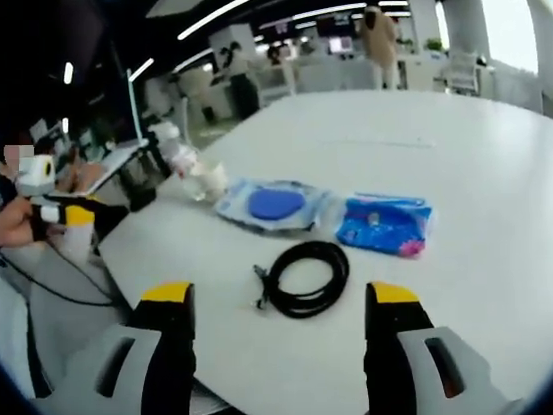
Straight-line distance, the spot at (252,214) to the blue packet @ (386,225)? [centimeters] Answer in a sentence.
I get 21.8 cm.
What is the direct line distance between the spot at (182,115) and the spot at (387,123)? [centimeters] Answer in a sentence.
I'd say 140.5 cm.
Which is at a greater distance from the camera, the spot at (377,254) or the spot at (226,169)? Tell me briefly.
The spot at (226,169).
Is the camera closer to the spot at (387,123) than to the blue packet @ (386,225)? (Y/N)
N
Given the spot at (252,214) and the spot at (339,113), return the one closer to the camera. Tell me briefly.
Looks like the spot at (252,214).
depth of the spot at (176,97)
[centimeters] Tell me briefly.
392.5 cm.
Estimate how far from the lens the spot at (182,115) is. [centimeters] Answer in a sentence.
Its depth is about 137.6 cm.
